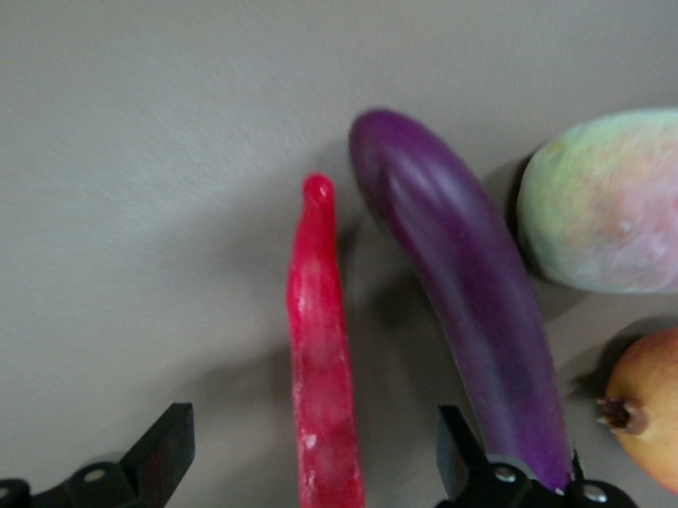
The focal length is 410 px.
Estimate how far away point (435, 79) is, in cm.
17.9
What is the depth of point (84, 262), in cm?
17.1
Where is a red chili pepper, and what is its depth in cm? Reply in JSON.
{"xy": [331, 476], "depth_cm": 17.1}
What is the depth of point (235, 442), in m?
0.191
